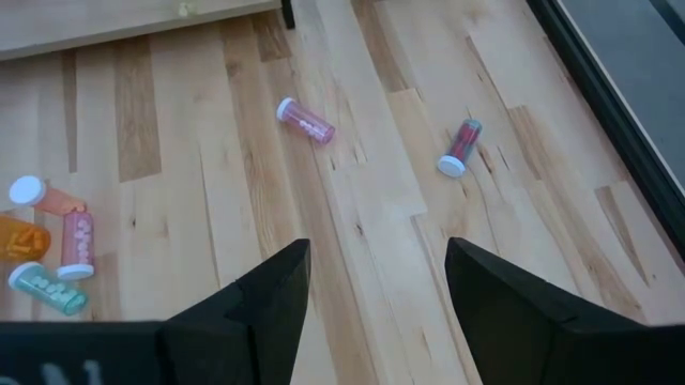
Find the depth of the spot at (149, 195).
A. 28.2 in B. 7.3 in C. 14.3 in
C. 14.3 in
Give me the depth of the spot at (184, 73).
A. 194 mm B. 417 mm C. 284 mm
B. 417 mm
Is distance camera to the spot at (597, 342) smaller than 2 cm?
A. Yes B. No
B. No
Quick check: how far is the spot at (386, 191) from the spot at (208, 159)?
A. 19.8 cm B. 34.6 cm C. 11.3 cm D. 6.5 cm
A. 19.8 cm
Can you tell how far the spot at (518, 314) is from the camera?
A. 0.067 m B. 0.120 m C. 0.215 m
A. 0.067 m
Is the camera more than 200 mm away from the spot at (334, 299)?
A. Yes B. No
A. Yes
